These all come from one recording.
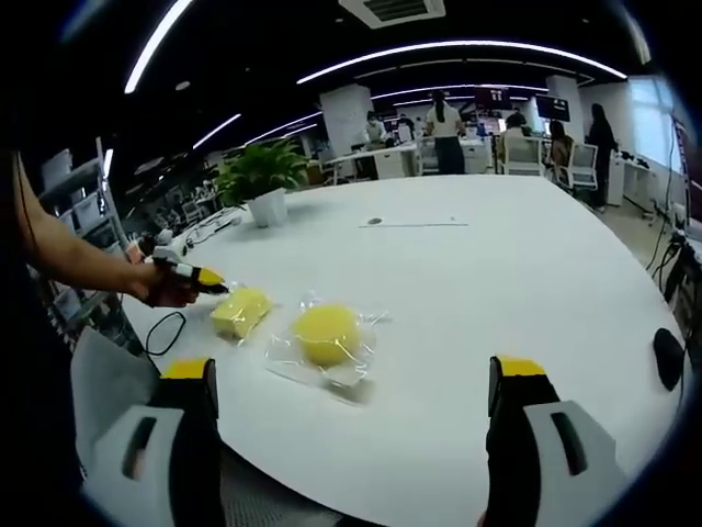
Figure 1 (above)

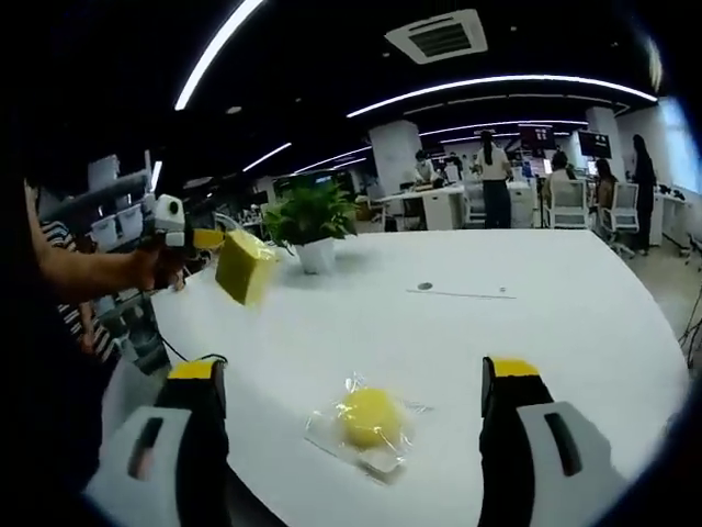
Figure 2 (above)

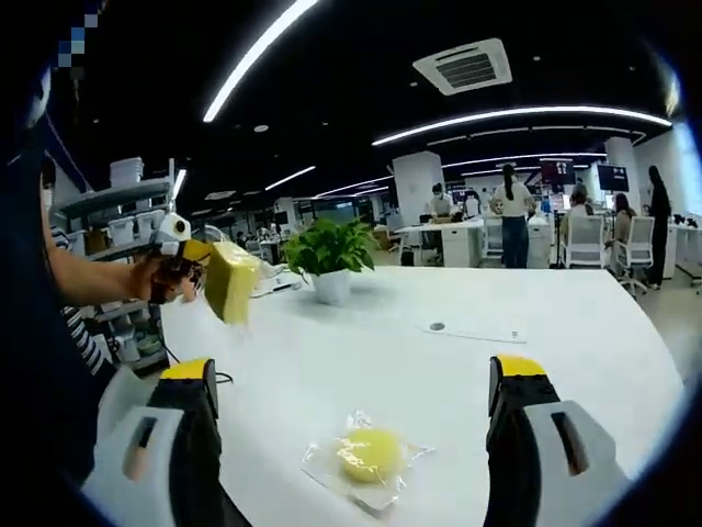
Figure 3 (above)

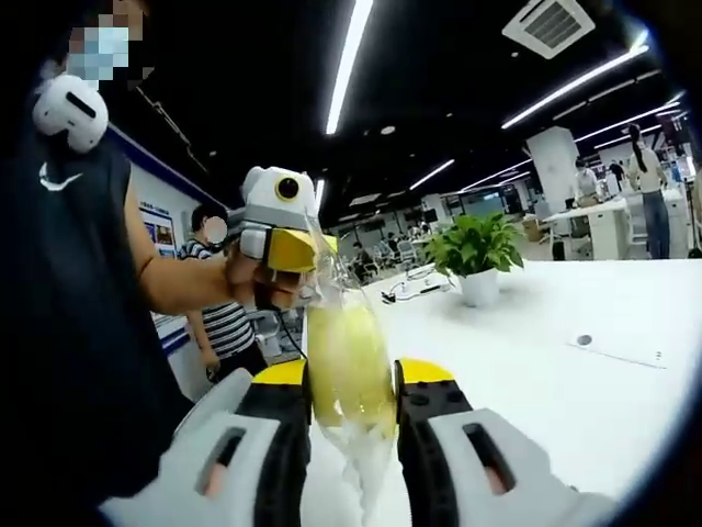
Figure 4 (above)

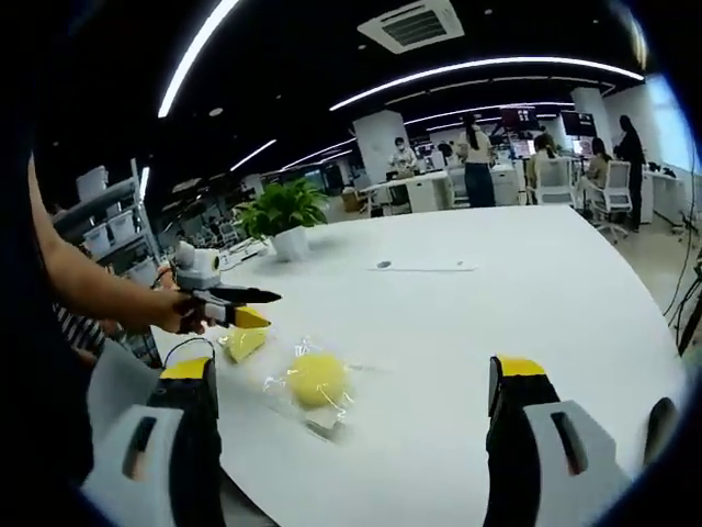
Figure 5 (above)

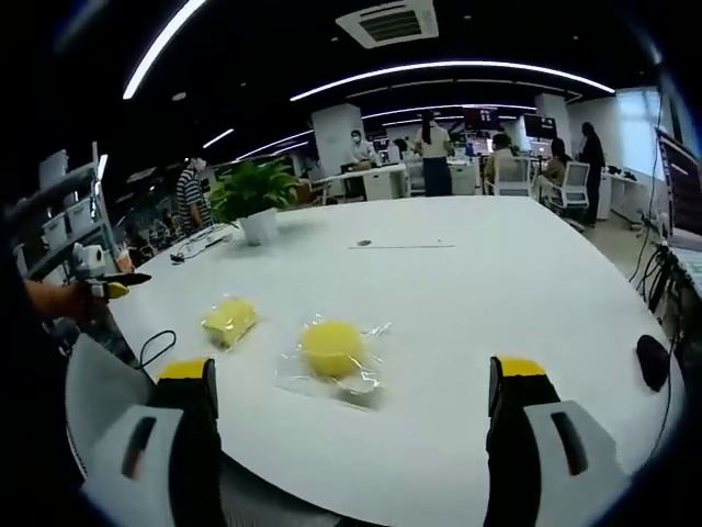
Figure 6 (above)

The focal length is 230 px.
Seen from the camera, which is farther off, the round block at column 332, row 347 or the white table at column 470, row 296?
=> The white table is deeper.
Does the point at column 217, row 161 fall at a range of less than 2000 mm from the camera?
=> No.
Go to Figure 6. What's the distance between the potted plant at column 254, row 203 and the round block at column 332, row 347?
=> Roughly 685 mm.
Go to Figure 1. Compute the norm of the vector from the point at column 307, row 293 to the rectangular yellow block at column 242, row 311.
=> Looks like 122 mm.
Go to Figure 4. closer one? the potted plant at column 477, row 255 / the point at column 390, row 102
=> the potted plant at column 477, row 255
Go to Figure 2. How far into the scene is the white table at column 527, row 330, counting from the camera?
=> It's roughly 330 mm from the lens.
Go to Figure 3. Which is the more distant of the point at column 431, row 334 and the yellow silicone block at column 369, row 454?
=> The point at column 431, row 334 is further.
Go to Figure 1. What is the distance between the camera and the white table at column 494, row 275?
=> I'd say 326 mm.
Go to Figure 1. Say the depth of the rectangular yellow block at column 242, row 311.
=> 342 mm from the camera.
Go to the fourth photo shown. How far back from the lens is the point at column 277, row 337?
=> Its depth is about 2402 mm.
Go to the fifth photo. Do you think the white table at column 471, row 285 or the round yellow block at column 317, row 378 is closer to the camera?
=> The round yellow block is closer.
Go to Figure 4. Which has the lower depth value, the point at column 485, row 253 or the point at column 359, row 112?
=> I'd say the point at column 485, row 253.
